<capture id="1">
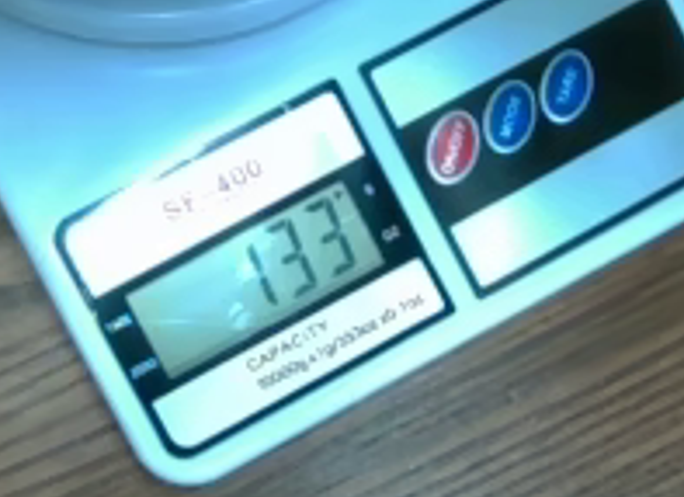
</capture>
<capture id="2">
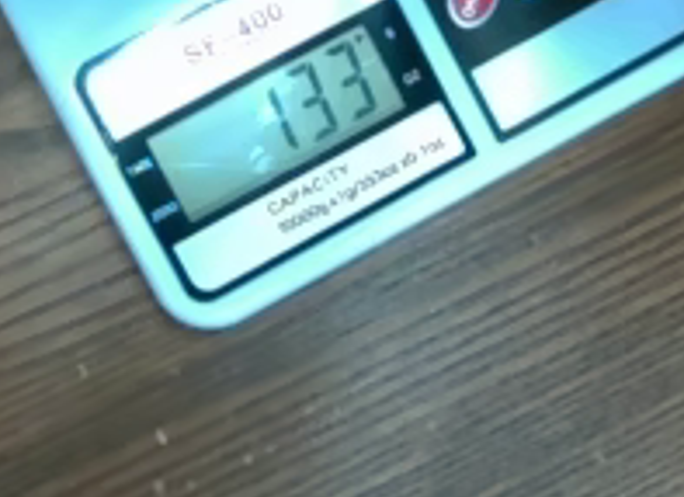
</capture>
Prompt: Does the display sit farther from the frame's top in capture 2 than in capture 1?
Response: no

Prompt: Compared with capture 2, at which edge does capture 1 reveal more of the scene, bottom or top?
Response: top

